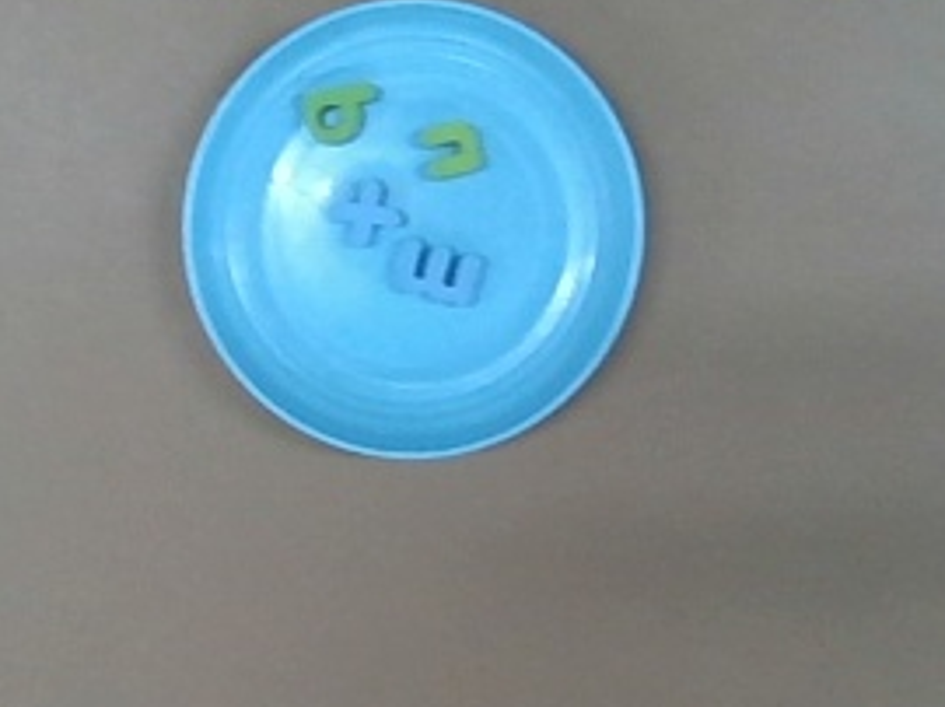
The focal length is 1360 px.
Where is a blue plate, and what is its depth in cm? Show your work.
Pixel: (414, 43)
Edges: (183, 227), (645, 227)
Size in the image = 645 − 183 = 462 px
True size ≈ 20.1 cm
Depth = focal length × true size ÷ size in the image = 1360 × 20.1 ÷ 462 = 59.2 cm
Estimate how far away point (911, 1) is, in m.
0.593
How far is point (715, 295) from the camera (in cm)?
61.5
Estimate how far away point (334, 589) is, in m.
0.640
